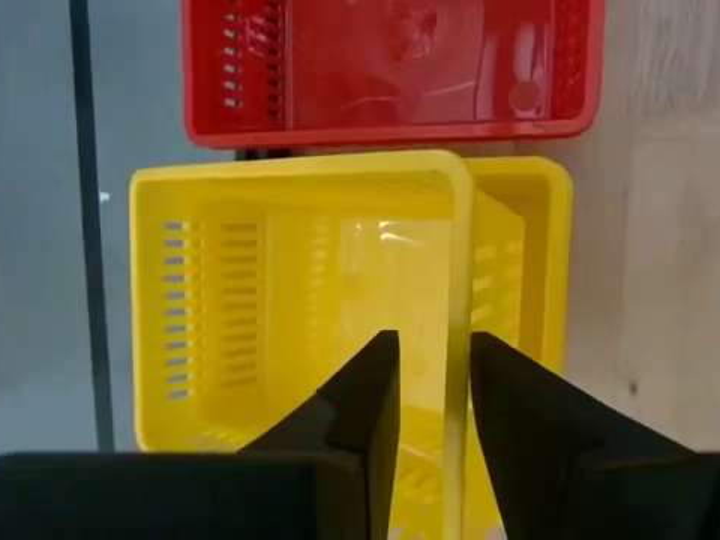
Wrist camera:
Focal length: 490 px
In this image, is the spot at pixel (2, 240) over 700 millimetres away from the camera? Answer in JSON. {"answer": true}
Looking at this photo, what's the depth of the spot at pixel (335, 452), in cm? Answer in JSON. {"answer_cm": 5.9}
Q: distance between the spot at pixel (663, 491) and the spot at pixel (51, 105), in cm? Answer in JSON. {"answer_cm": 171.6}
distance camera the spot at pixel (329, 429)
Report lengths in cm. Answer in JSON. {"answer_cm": 6.4}
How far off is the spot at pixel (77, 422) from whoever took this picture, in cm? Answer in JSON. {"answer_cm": 152.0}
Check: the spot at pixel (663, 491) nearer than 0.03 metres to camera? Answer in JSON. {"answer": false}
